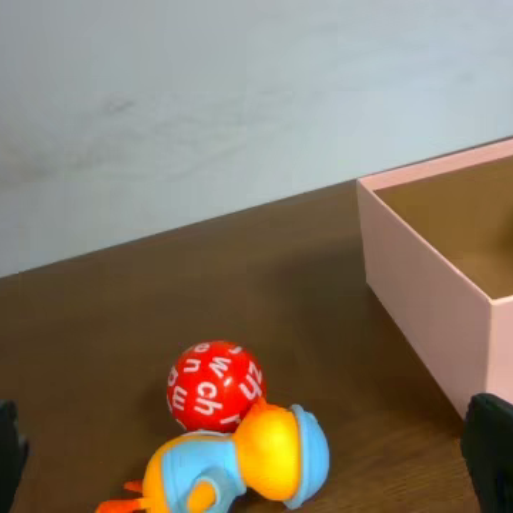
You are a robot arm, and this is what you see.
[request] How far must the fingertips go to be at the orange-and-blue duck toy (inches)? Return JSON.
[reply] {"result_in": 6.6}
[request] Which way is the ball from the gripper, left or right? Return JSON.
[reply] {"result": "left"}
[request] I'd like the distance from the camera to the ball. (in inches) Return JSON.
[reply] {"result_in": 11.3}
